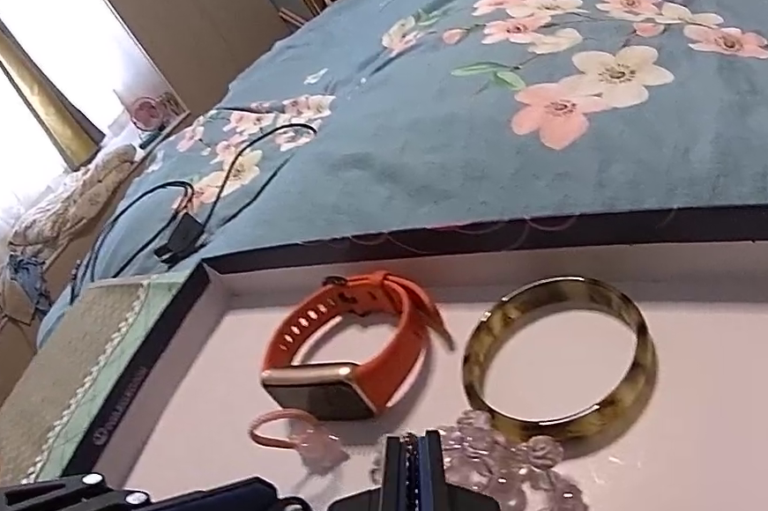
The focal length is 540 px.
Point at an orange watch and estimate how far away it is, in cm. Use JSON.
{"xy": [337, 392], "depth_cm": 18.1}
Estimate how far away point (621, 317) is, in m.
0.167
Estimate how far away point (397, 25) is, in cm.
76.0
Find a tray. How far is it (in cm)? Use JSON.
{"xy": [753, 487], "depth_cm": 11.4}
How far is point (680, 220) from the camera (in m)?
0.150
